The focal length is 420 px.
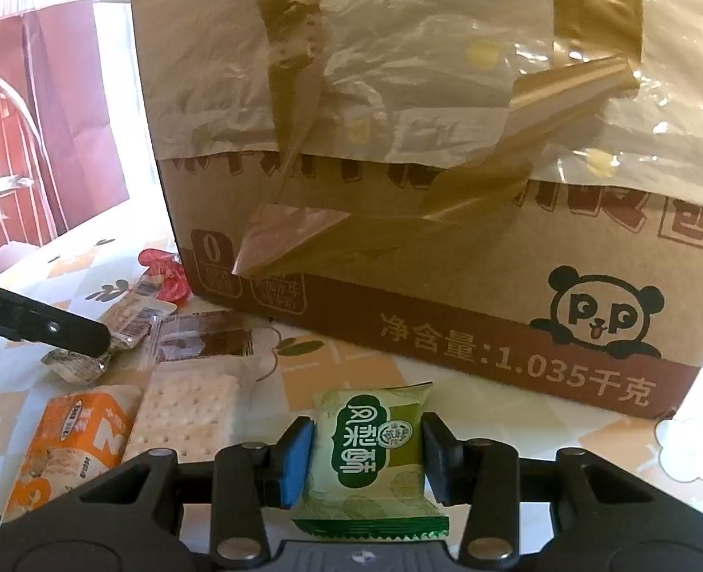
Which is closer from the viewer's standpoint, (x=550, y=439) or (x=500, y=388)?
(x=550, y=439)

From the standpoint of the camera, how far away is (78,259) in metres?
0.369

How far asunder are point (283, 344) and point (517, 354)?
0.121 m

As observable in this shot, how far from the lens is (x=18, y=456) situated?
16.0 centimetres

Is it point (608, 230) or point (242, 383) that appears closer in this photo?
point (608, 230)

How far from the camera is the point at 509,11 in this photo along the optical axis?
0.354 ft

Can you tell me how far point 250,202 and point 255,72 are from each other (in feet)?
0.213

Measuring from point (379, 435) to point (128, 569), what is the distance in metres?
0.090

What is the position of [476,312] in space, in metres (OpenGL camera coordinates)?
(0.052, -0.011, -0.173)

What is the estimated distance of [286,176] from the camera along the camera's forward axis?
0.604ft

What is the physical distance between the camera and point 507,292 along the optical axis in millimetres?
161

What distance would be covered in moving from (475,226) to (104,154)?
567 mm

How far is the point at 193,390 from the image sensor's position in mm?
174

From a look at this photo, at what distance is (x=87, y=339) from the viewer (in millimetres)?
187

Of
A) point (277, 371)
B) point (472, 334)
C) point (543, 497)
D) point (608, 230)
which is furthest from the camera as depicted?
point (277, 371)

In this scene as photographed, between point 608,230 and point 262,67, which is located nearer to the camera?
point 608,230

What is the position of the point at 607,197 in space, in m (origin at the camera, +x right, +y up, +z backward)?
(0.086, 0.032, -0.123)

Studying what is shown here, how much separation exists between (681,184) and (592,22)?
0.059 m

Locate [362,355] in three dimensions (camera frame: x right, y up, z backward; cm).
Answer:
(0.6, -3.5, -21.4)

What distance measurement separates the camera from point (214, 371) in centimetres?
18.5

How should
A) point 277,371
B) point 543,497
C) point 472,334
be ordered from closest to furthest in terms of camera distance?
point 543,497, point 472,334, point 277,371

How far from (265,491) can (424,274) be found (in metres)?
0.115

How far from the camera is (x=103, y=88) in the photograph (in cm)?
48.1
